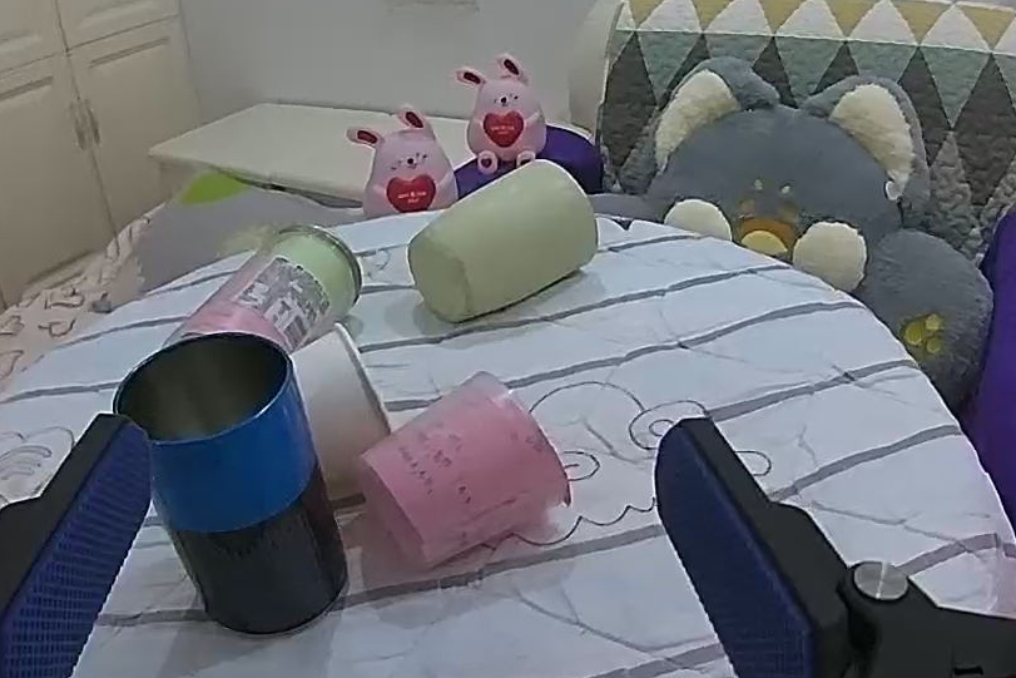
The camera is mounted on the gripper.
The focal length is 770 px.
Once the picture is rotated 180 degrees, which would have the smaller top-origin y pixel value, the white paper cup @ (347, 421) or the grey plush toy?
the white paper cup

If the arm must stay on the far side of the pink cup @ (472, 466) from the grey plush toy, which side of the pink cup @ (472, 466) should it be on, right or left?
left

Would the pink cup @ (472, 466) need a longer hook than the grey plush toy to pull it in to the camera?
no

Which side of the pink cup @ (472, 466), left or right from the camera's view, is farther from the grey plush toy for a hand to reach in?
left

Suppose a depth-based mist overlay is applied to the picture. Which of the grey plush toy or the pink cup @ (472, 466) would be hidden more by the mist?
the grey plush toy

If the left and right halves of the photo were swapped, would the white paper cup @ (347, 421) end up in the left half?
no

